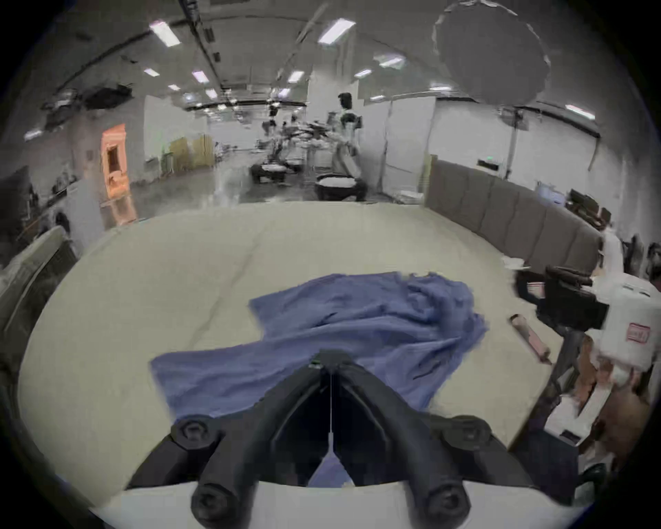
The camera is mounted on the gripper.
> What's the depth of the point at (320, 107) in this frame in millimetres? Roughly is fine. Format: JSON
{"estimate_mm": 4348}
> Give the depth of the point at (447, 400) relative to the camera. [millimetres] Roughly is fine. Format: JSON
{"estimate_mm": 219}
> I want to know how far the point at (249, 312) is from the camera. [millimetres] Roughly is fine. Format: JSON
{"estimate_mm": 332}
